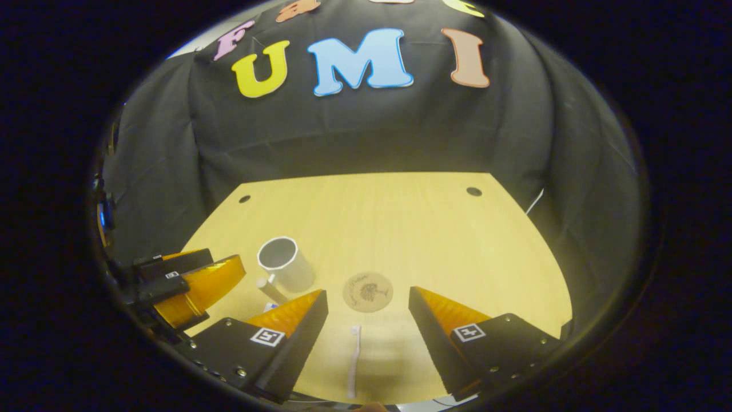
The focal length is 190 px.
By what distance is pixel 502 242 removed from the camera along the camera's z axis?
1.132 feet

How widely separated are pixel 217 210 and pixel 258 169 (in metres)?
0.310

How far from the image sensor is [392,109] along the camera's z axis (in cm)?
52.2

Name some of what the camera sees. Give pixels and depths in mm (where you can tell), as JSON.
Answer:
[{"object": "white toothbrush", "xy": [354, 360]}, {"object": "round brown coaster", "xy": [368, 291], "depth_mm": 297}, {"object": "cup", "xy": [281, 262]}]

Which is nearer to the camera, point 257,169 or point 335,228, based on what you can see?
point 335,228

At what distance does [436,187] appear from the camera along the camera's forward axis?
579mm

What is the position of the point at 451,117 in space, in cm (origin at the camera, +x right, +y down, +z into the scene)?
(28.4, -35.5, 48.8)

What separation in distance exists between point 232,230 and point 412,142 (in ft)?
2.288

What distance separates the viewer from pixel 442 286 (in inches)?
11.42

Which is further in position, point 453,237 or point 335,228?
point 335,228

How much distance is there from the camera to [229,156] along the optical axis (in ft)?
2.372

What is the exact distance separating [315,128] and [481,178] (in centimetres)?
68.3

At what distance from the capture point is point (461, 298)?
0.261 metres

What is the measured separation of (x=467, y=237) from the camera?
382 millimetres

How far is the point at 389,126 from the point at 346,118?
0.156 metres

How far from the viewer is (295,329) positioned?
8.0cm

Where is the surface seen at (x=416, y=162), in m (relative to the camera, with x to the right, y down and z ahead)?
(0.187, -0.206, 0.643)

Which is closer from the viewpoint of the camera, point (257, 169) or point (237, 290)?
point (237, 290)
